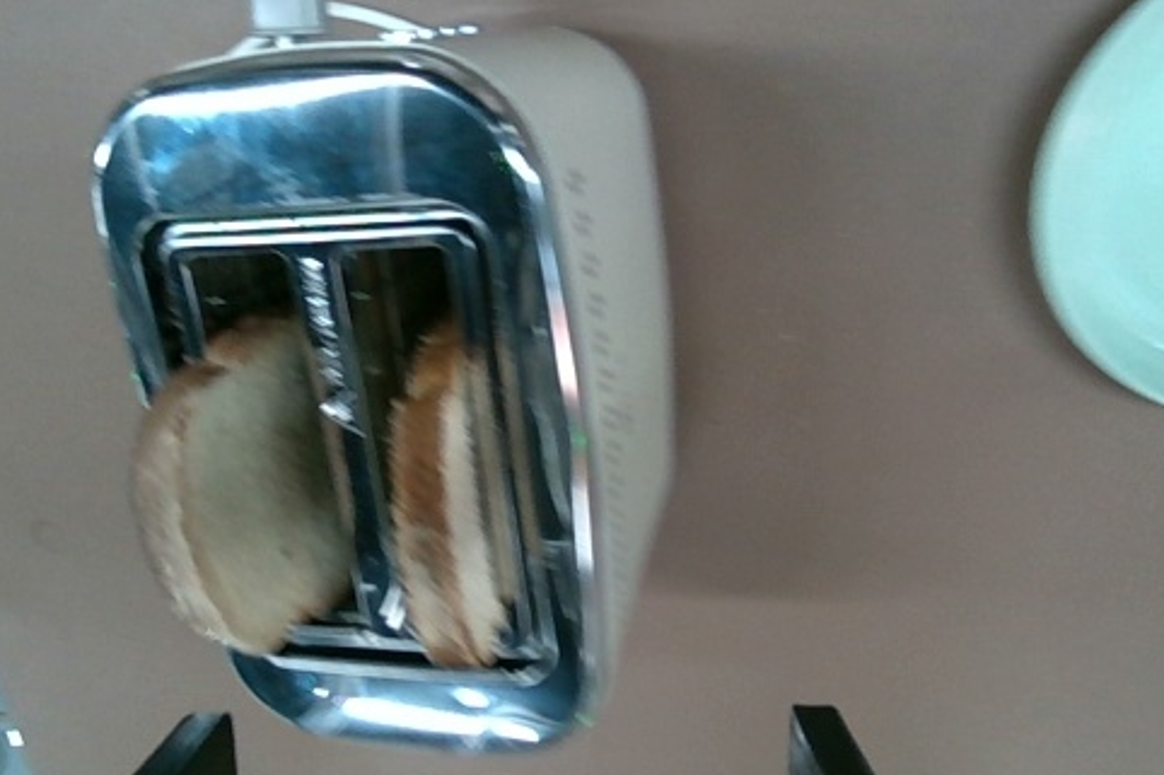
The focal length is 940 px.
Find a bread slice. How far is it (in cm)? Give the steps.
Pixel: (245, 546)
Edge pixels: (204, 360), (268, 650)
Apparent size = sqrt((268 - 204)^2 + (650 - 360)^2) = 297 px
Real size ≈ 9.8 cm
Distance = focal length * real size / apparent size = 940 * 9.8 / 297 = 31.0 cm
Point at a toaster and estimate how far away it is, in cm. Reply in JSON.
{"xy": [363, 172], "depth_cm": 26.1}
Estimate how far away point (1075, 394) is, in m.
0.422
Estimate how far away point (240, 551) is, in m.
0.294
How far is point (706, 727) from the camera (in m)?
0.542
